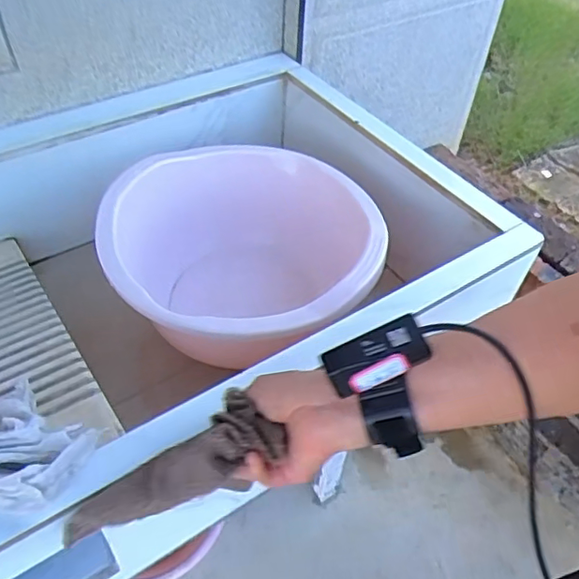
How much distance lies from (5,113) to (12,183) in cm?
9.6

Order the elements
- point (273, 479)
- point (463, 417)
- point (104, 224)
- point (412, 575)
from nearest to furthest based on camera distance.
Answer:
point (463, 417)
point (273, 479)
point (104, 224)
point (412, 575)

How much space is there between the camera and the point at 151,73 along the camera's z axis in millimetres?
871

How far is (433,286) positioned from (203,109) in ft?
1.553

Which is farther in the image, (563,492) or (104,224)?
(563,492)

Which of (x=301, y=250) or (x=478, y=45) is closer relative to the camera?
(x=301, y=250)

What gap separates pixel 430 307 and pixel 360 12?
60.4 cm

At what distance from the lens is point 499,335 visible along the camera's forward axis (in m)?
0.376

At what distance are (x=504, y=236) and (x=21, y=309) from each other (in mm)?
574

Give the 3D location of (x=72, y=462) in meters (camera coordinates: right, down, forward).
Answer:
(-0.167, 0.133, 0.443)

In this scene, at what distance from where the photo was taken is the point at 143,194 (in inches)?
32.15

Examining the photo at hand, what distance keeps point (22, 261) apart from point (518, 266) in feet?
2.074

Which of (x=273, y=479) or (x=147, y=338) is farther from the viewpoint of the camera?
(x=147, y=338)

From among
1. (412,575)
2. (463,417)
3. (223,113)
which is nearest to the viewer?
(463,417)

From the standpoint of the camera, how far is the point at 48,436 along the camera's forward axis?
456 mm

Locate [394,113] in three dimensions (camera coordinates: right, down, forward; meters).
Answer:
(0.215, -0.359, 1.173)

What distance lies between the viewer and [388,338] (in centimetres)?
37.4

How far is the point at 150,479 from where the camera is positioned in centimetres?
41.9

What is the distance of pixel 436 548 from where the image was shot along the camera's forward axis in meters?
1.204

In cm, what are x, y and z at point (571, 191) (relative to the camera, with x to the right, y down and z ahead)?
(122.8, -42.7, 250.5)

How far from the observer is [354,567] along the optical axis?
1.155m

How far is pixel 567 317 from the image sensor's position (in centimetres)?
36.8

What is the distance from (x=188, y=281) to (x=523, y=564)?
91.9 centimetres
